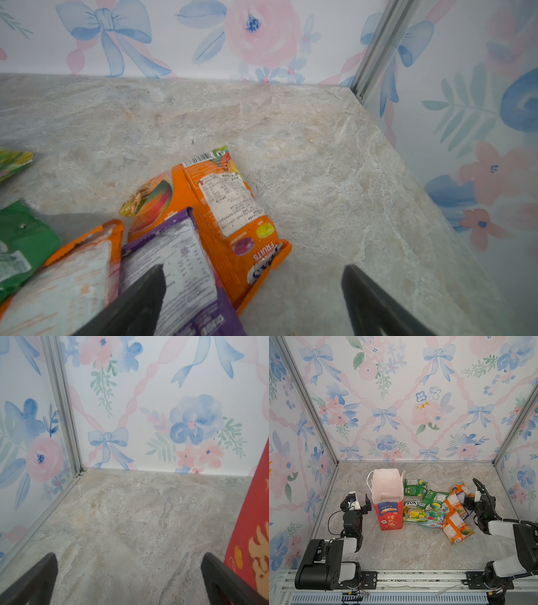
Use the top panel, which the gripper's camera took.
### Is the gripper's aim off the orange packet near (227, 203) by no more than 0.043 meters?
yes

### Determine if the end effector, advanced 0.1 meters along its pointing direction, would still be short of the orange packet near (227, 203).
no

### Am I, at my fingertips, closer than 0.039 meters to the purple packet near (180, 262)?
no

